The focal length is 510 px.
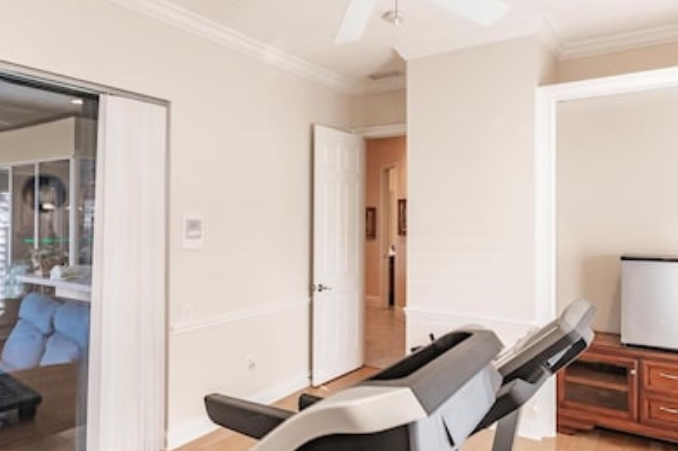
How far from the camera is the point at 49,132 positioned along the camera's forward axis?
2874 millimetres

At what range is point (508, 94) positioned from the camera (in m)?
3.57

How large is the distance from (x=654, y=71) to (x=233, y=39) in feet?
9.13

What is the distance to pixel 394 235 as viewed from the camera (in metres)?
8.96

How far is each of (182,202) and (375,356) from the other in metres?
3.03

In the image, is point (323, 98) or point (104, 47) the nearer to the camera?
point (104, 47)

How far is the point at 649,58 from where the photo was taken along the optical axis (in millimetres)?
3677

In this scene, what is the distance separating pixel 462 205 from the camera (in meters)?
3.77

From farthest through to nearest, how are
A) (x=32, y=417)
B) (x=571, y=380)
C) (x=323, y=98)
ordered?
(x=323, y=98) > (x=571, y=380) > (x=32, y=417)

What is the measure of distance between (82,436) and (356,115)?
3551 millimetres

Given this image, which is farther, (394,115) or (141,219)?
(394,115)

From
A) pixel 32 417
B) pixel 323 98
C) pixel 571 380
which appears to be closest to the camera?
pixel 32 417

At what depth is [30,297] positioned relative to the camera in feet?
9.17

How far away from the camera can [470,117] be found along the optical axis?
373 cm

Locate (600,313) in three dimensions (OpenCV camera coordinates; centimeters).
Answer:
(199, 66, 388)

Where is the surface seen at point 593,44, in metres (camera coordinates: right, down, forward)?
(1.91, -1.36, 3.81)

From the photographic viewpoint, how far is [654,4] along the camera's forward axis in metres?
3.20

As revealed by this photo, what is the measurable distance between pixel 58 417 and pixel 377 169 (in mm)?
6374

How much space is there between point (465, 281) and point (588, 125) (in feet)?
5.11

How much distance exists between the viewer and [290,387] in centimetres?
435

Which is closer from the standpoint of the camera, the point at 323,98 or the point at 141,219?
the point at 141,219

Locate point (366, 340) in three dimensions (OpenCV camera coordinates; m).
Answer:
(0.34, 1.41, 6.25)

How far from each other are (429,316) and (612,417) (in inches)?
53.8
